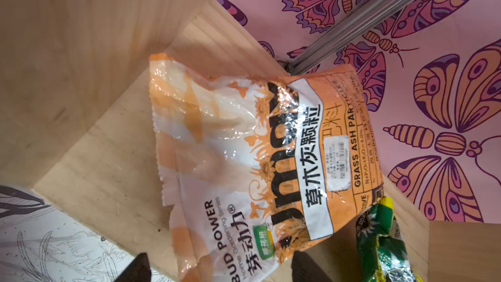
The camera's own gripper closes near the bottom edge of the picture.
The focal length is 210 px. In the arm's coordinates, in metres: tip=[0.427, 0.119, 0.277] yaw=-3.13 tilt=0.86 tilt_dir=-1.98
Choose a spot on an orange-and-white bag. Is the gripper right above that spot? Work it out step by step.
Orange-and-white bag: at (269, 168)
Spot straight below the gripper: (205, 257)
Offset right in the image ≈ 0.043 m
Offset up in the image ≈ 0.049 m
Image right, in the arm's axes = (cos(yaw), sin(yaw)) = (cos(-3.13), sin(-3.13)) = (-1.000, -0.012)
Image up, in the arm's axes = (-sin(yaw), cos(yaw)) = (0.012, -1.000)
Move = offset right × image right + offset up × image up = 0.043 × (-1.000, -0.012) + 0.049 × (0.012, -1.000) = (-0.042, -0.050) m
Target = tip + move = (0.427, 0.119) + (-0.042, -0.050) = (0.385, 0.069) m
Distance to move = √((-0.042)² + (-0.050)²) = 0.065 m
Lined up (within 0.02 m)? 0.065 ≥ 0.02, so no
